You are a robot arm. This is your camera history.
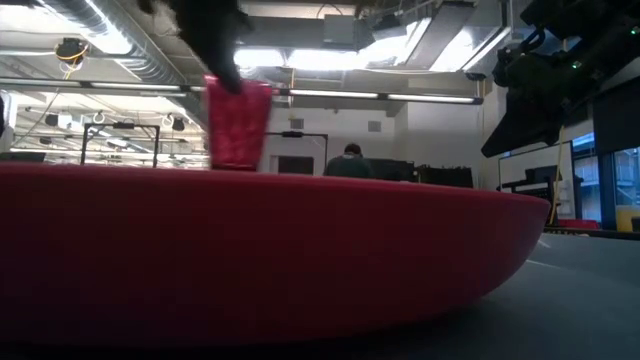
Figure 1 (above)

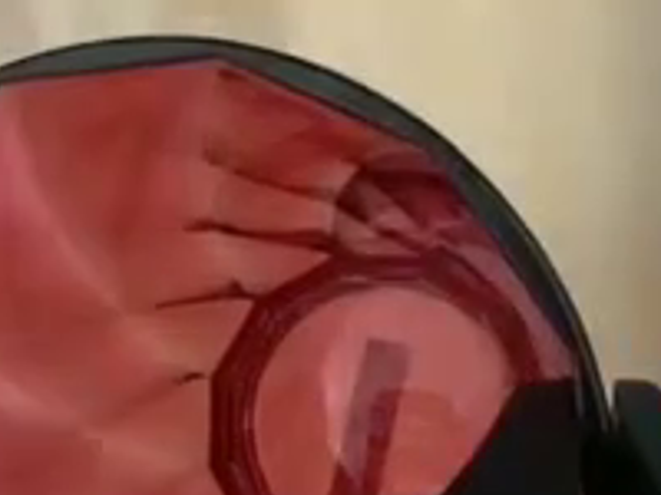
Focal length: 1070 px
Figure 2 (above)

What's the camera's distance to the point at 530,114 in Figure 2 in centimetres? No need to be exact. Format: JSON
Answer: {"estimate_cm": 30}
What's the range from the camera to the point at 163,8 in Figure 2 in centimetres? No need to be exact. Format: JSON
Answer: {"estimate_cm": 36}
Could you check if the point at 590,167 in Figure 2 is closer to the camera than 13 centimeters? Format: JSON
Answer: {"estimate": false}
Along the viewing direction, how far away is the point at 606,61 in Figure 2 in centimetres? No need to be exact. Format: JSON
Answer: {"estimate_cm": 28}
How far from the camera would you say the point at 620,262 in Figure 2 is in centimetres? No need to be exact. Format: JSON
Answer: {"estimate_cm": 29}
